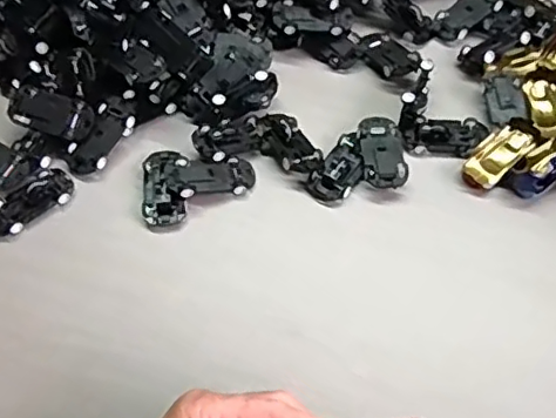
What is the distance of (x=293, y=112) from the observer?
0.527 metres

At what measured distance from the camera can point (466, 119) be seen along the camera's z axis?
1.656ft

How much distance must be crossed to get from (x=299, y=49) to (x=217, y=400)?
13.10 inches

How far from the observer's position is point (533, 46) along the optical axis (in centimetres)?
53.2

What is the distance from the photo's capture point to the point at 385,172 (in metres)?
0.470

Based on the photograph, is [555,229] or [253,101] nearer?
[555,229]

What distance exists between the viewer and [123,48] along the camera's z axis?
51.7 cm

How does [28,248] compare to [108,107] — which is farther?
[108,107]

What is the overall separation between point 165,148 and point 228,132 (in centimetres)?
5.0

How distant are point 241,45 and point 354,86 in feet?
0.317

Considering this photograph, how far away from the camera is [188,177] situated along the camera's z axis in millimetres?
473

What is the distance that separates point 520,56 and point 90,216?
1.174 ft

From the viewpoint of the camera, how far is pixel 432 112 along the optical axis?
0.507 m

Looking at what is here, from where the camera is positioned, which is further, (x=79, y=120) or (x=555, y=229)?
(x=79, y=120)

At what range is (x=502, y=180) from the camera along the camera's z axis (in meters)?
0.473

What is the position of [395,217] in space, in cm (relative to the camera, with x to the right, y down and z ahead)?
(8.4, 0.6, 46.9)

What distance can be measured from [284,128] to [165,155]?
0.299 ft

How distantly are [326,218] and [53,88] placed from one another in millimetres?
232

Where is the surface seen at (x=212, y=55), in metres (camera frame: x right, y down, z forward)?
(-0.051, -0.120, 0.528)

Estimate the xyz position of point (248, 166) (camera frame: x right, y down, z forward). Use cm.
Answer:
(-2.2, -3.2, 49.2)

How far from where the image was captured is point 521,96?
50.4cm
